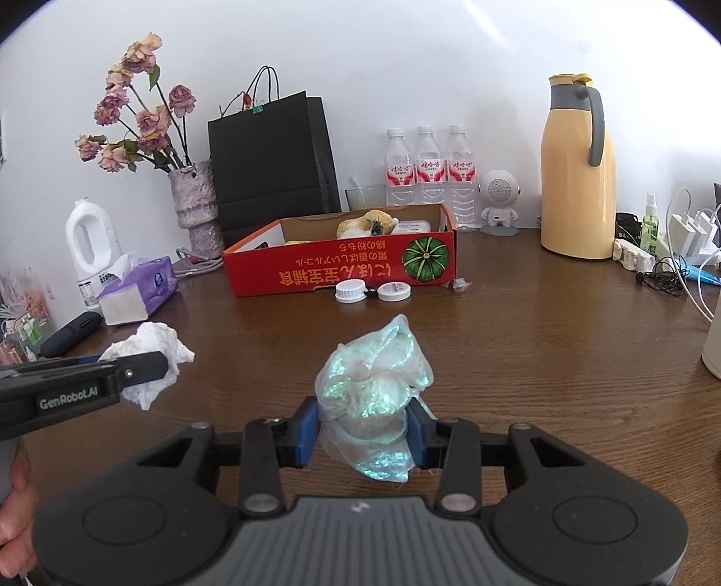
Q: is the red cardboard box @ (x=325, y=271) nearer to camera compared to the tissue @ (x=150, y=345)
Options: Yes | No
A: No
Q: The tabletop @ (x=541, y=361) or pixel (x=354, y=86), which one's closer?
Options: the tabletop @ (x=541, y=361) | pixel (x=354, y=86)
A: the tabletop @ (x=541, y=361)
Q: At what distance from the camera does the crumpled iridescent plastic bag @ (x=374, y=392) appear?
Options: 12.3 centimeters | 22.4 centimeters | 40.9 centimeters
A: 12.3 centimeters
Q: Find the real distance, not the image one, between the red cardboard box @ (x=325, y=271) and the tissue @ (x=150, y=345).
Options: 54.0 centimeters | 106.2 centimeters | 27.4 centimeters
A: 27.4 centimeters
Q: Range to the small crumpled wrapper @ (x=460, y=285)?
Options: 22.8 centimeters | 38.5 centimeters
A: 38.5 centimeters
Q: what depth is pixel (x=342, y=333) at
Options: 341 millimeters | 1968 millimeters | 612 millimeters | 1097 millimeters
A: 341 millimeters
